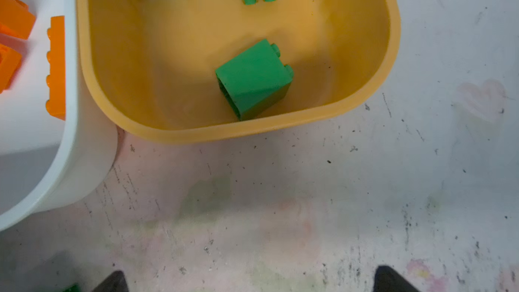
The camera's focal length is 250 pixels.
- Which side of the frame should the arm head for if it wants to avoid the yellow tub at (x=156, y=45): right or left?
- right
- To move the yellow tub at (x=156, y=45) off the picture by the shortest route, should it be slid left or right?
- left
